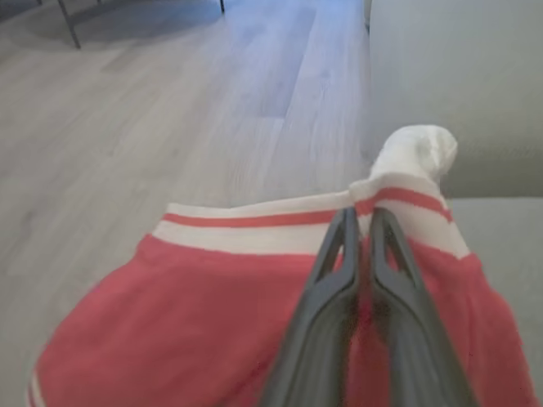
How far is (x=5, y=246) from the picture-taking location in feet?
3.07

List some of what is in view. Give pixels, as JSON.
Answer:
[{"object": "garment", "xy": [206, 332]}]

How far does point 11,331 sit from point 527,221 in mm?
819

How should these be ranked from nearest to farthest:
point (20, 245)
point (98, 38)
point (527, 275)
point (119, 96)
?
point (527, 275)
point (20, 245)
point (119, 96)
point (98, 38)

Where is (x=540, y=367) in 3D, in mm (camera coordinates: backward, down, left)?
(-209, 98, -155)

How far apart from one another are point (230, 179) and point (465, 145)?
651mm

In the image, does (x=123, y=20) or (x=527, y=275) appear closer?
(x=527, y=275)

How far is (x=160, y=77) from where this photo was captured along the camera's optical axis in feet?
5.02

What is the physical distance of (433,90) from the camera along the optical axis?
558 millimetres

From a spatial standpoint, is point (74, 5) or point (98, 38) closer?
point (98, 38)

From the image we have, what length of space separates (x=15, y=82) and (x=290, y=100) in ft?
3.24

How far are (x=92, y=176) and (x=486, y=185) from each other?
94.6cm

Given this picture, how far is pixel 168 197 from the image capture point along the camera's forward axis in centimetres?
99.5

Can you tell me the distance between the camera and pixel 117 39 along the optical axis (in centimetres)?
186.8

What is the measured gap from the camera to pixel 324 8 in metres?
2.09

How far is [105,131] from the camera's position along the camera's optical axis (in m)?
1.26

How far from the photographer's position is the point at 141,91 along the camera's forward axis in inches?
57.30

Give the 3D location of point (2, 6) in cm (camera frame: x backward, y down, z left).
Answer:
(-238.4, -105.6, 141.9)
